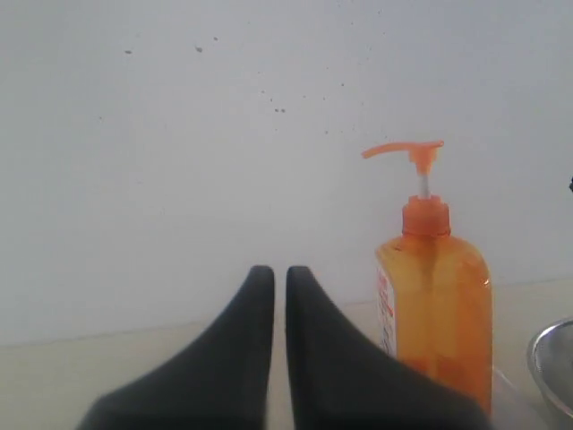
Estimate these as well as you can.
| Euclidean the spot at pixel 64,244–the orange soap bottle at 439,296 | 498 millimeters |
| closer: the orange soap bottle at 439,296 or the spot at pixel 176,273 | The orange soap bottle at 439,296 |
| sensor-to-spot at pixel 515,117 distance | 643 millimeters |
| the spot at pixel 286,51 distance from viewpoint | 594 millimeters |
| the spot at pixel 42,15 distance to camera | 552 millimeters |
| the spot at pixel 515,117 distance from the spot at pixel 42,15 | 650 millimeters |
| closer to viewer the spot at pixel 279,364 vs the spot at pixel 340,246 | The spot at pixel 279,364 |
